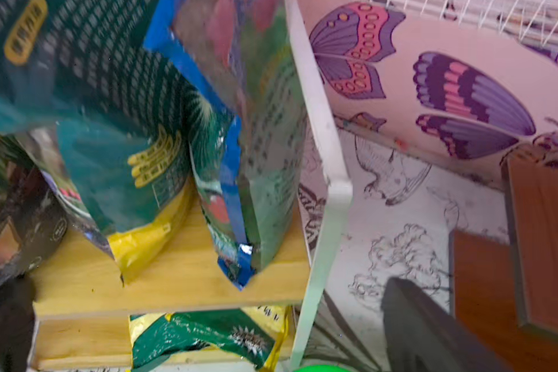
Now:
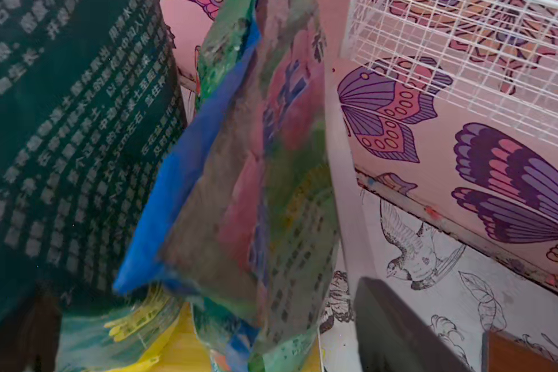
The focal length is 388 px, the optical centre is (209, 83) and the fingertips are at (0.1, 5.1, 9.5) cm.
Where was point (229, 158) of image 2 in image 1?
out of view
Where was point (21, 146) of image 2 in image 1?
[62, 3]
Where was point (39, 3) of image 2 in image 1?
out of view
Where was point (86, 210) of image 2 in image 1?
[108, 64]
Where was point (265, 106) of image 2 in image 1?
out of view
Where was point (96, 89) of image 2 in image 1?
out of view
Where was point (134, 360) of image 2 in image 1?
[150, 221]
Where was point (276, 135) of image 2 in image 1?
[247, 10]
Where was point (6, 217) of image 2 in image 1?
[58, 47]
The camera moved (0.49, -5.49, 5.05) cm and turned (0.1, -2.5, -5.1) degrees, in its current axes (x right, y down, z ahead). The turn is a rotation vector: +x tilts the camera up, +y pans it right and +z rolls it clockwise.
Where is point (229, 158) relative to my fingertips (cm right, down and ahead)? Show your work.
In image 1: out of view, so can't triangulate
Depth ≈ 10.6 cm
Right of the camera ≈ 0.6 cm
Down from the camera ≈ 1.9 cm
Offset = (right, down, depth) - fingertips = (0.6, 1.9, 10.6) - (0.1, 5.1, 9.5) = (0.5, -3.2, 1.1) cm
If I closed now, would that point be between the fingertips? no
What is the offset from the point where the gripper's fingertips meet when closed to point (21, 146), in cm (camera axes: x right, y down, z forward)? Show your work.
In image 1: (62, 3)
Lens distortion: small, but non-square pixels can throw off triangulation
Depth ≈ 11.7 cm
Right of the camera = (x - centre x) * depth / focal length = (21 - 209) * 11.7 / 388 = -5.7 cm
Down from the camera = (y - centre y) * depth / focal length = (146 - 83) * 11.7 / 388 = 1.9 cm
Offset = (right, down, depth) - fingertips = (-5.7, 1.9, 11.7) - (0.1, 5.1, 9.5) = (-5.8, -3.2, 2.2) cm
If I closed now, would that point be between the fingertips? no
